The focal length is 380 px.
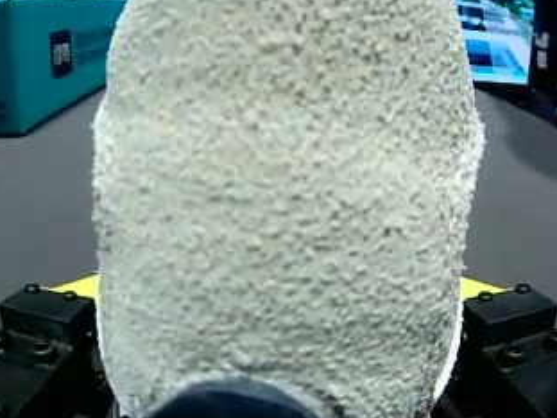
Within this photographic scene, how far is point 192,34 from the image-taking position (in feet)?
0.163

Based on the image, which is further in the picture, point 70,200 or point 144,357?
point 70,200

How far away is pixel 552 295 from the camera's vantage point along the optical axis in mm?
139

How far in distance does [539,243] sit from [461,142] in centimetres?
16.9

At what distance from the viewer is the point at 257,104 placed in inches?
1.99

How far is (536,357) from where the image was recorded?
6.0 centimetres

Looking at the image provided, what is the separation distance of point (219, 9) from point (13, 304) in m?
0.078

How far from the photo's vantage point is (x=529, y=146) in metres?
0.310

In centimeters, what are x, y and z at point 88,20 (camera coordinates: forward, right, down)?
(43.4, -27.1, -24.9)

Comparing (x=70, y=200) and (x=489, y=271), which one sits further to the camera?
(x=70, y=200)

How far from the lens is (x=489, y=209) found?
0.698 feet

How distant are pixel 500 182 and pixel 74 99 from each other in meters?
0.482

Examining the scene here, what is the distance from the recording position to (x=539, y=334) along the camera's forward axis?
68 millimetres

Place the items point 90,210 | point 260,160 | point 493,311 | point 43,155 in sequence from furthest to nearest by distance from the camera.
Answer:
point 43,155, point 90,210, point 493,311, point 260,160

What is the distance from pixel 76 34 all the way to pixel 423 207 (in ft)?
1.653

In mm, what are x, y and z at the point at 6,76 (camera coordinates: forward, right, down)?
(290, -274, -115)

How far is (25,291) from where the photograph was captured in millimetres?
79

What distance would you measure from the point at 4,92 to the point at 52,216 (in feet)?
0.673

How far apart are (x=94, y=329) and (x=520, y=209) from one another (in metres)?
0.238

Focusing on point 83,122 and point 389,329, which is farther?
point 83,122

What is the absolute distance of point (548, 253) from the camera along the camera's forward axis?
0.546 feet

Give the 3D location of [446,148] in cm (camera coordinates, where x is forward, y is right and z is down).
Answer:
(5.5, 2.6, -0.9)

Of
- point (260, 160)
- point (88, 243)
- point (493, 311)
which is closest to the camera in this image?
point (260, 160)
